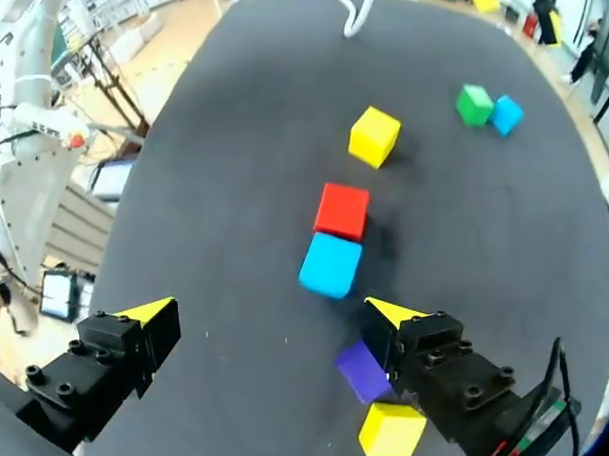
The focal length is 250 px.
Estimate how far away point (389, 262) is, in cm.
16.4
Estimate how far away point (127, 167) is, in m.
0.79
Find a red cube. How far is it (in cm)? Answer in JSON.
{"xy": [342, 209], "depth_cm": 15.4}
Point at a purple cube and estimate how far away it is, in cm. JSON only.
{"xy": [362, 370], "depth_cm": 11.2}
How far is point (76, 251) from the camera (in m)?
0.40
